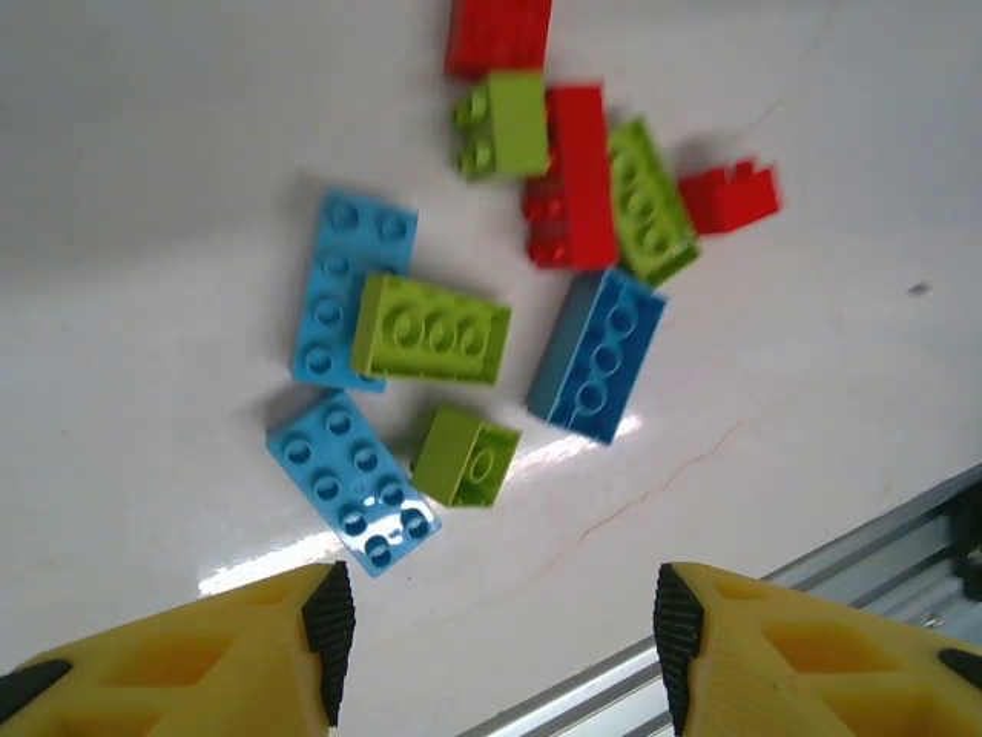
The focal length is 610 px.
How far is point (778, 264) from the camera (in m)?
0.287
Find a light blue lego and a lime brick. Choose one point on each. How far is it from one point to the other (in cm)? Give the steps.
Light blue lego: at (365, 237), depth ≈ 19.9 cm
Lime brick: at (421, 330), depth ≈ 20.0 cm
Difference in the image plane ≈ 3.6 cm
Depth difference = 20.0 - 19.9 = 0.1 cm
Total distance = sqrt(difference in the image plane^2 + depth difference^2) = sqrt(3.6^2 + 0.1^2) = 3.6 cm
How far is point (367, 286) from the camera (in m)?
0.189
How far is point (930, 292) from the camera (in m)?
0.327
